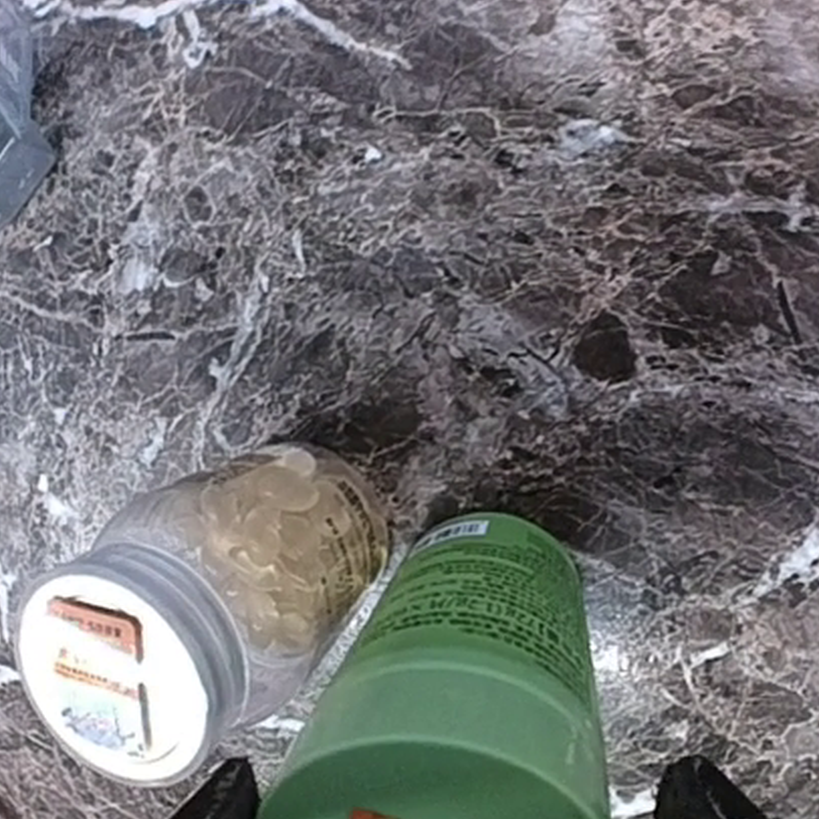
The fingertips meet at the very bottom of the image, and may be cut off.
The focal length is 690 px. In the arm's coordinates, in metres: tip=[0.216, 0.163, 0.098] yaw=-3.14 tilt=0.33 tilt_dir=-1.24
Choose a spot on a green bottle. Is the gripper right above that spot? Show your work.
Green bottle: pixel (438, 795)
Spot straight below the gripper: (465, 796)
Error right in the picture ≈ -0.001 m
Error up in the picture ≈ 0.012 m
Picture right, in the arm's axes = (cos(yaw), sin(yaw)) = (cos(-3.14), sin(-3.14)) = (-1.000, -0.002)
Picture up, in the arm's axes = (-sin(yaw), cos(yaw)) = (0.002, -1.000)
Move = error right × picture right + error up × picture up = -0.001 × (-1.000, -0.002) + 0.012 × (0.002, -1.000) = (0.001, -0.012) m
New position = tip + move = (0.216, 0.163) + (0.001, -0.012) = (0.217, 0.151) m
Distance to move = √(0.001² + (-0.012)²) = 0.012 m
Lined up (within 0.02 m)? 0.012 < 0.02, so yes
